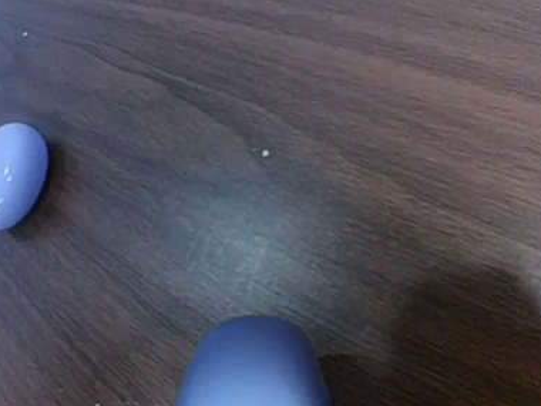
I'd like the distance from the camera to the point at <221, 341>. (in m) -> About 0.089 m.
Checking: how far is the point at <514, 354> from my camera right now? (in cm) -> About 9.6 cm.
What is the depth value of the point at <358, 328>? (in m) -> About 0.115 m.
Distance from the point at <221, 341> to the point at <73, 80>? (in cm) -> About 17.0 cm.
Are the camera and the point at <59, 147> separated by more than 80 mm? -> Yes.
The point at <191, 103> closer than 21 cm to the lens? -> Yes.
